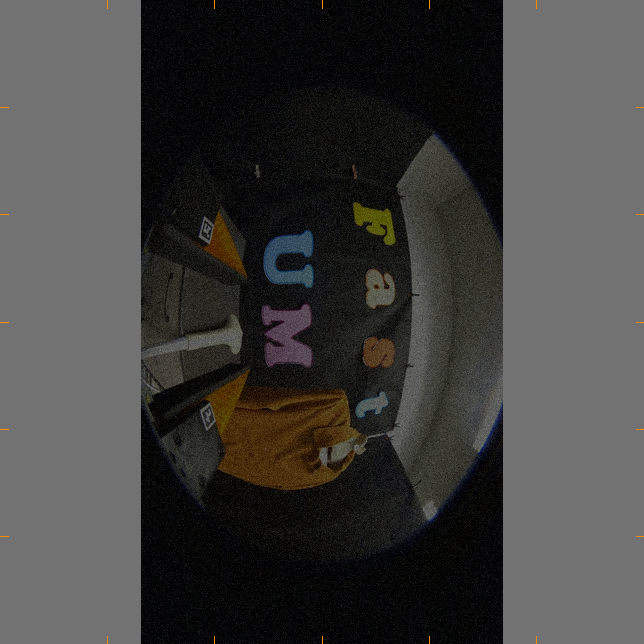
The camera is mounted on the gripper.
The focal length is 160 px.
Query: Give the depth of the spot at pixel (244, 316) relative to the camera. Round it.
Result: 86 cm
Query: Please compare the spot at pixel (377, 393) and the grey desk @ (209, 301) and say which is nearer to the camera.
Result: the grey desk @ (209, 301)
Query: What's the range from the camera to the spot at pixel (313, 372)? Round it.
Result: 94 cm
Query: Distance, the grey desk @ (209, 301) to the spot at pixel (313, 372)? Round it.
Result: 76 cm
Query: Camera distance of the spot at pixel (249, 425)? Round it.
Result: 37 cm
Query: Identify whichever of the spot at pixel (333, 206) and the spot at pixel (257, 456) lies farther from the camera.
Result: the spot at pixel (333, 206)
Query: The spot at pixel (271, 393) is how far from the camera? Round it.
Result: 42 cm
